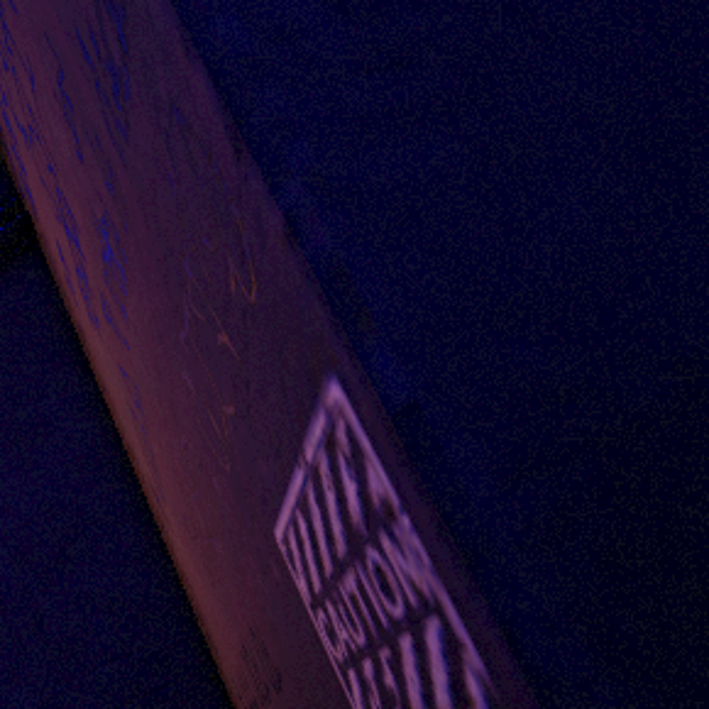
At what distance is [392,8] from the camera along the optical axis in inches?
54.5

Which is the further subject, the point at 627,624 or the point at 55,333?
the point at 55,333

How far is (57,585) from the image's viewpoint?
16.6 ft

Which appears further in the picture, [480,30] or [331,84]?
[480,30]

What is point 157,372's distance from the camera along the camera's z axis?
2.85m

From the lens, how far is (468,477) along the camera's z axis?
3.25 ft

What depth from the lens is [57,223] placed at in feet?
14.4

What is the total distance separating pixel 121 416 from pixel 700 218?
4.29m

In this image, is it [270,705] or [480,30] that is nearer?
[480,30]

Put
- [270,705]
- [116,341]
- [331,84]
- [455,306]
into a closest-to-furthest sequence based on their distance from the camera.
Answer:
[455,306] → [331,84] → [270,705] → [116,341]

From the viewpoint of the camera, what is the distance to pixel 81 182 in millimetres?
2965

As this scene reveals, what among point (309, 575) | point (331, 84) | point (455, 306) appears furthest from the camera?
point (309, 575)

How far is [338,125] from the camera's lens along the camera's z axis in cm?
124

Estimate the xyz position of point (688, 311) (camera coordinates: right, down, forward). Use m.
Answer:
(0.49, -0.05, 1.19)

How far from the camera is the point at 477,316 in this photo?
112 cm

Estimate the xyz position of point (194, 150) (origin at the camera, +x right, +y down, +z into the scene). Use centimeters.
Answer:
(-29, -36, 149)

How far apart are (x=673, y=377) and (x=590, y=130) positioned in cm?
44

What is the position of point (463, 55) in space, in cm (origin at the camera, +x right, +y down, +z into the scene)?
(17, -46, 136)

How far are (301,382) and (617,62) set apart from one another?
746 millimetres

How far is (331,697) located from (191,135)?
141cm

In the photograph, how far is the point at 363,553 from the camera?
4.38 ft

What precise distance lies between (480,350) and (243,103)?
52 cm

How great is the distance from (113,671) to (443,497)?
4.65 metres
